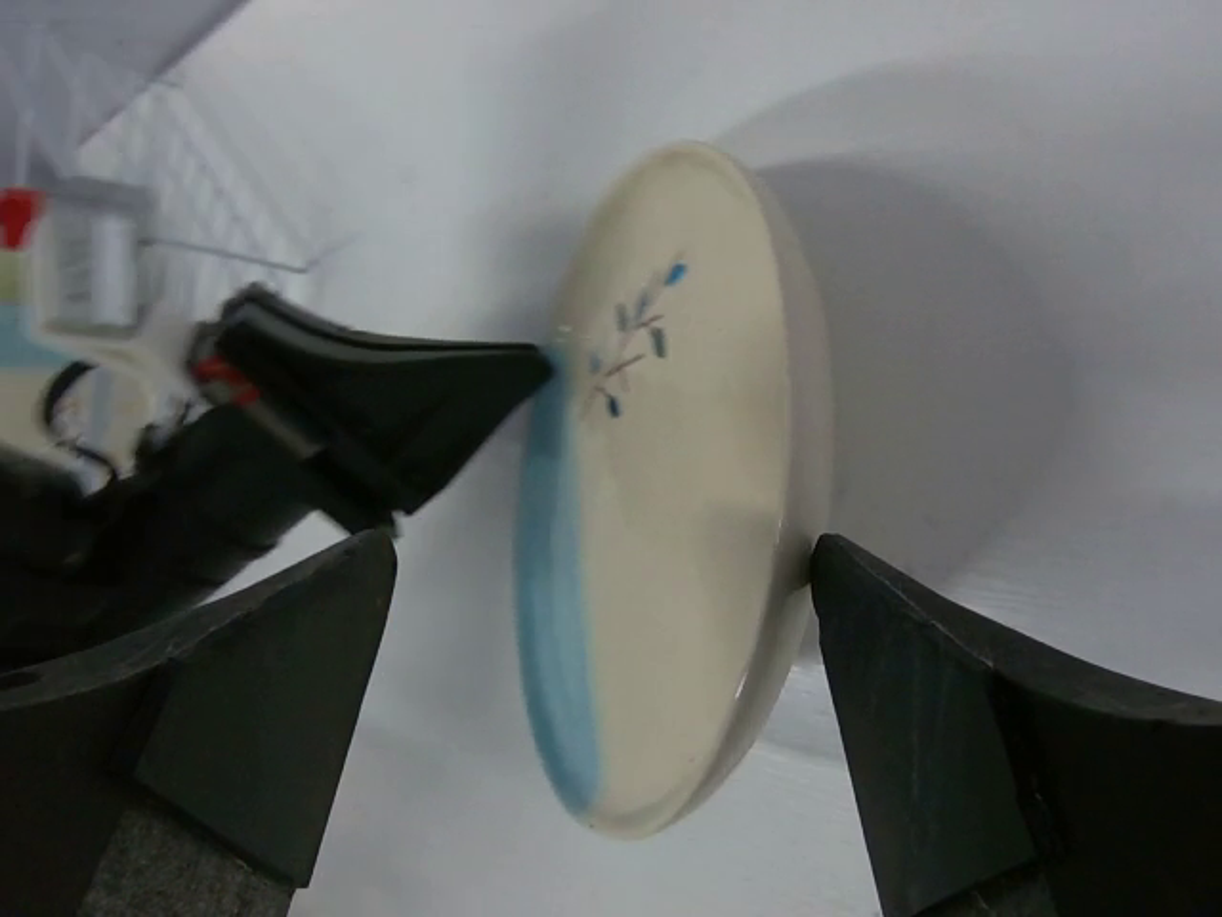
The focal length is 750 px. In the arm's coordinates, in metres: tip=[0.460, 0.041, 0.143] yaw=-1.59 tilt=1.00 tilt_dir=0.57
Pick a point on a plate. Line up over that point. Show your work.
Plate: at (676, 469)
Going straight down, the gripper lands at: (859, 484)
Gap right in the picture ≈ -0.023 m
Gap up in the picture ≈ 0.009 m
Picture right, in the arm's axes = (cos(yaw), sin(yaw)) = (cos(-1.59), sin(-1.59)) = (-0.019, -1.000)
Picture up, in the arm's axes = (-sin(yaw), cos(yaw)) = (1.000, -0.019)
Move = gap right × picture right + gap up × picture up = -0.023 × (-0.019, -1.000) + 0.009 × (1.000, -0.019) = (0.009, 0.023) m
New position = tip + move = (0.460, 0.041) + (0.009, 0.023) = (0.469, 0.064) m
Distance to move = √(0.009² + 0.023²) = 0.025 m
Lined up before moving (within 0.02 m)? 0.025 ≥ 0.02, so no
